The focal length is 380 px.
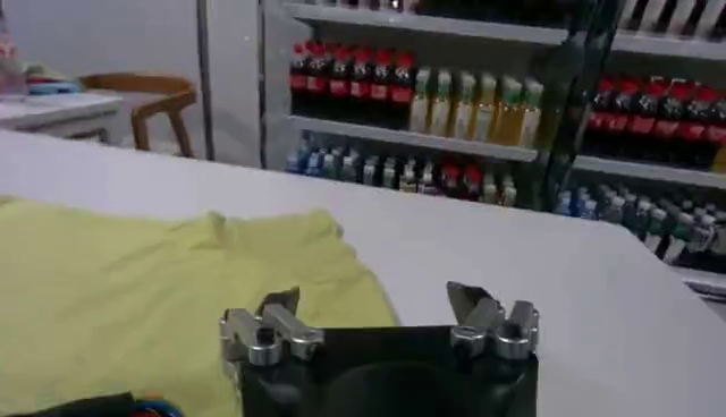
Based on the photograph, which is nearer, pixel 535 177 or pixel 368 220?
pixel 368 220

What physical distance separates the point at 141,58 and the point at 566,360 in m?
2.375

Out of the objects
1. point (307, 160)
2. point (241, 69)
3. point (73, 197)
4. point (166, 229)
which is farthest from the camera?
point (241, 69)

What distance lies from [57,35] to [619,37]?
8.727ft

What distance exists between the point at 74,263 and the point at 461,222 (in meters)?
0.445

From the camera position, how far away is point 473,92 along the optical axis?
121.8 centimetres

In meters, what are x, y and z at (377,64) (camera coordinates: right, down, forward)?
(0.032, -0.504, 1.245)

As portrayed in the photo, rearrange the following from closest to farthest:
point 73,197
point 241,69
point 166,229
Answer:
point 166,229
point 73,197
point 241,69

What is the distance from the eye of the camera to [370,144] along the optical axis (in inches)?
60.16

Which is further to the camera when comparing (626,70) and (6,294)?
(626,70)

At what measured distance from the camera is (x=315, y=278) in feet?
1.223

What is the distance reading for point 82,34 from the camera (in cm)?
201.3

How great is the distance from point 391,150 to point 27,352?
53.65 inches

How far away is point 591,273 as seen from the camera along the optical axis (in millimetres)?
431

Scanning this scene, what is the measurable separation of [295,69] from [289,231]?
1.007 metres

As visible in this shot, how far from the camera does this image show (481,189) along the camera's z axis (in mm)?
1318

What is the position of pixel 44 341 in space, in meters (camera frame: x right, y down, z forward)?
(-0.237, 0.092, 0.273)

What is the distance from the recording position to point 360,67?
1250mm

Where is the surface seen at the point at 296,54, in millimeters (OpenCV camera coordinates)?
(-245, -555, 1293)

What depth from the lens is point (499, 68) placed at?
1.465 metres

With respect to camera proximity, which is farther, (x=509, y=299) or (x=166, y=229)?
(x=166, y=229)

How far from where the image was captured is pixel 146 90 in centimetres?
174.5

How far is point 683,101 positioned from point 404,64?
851 mm
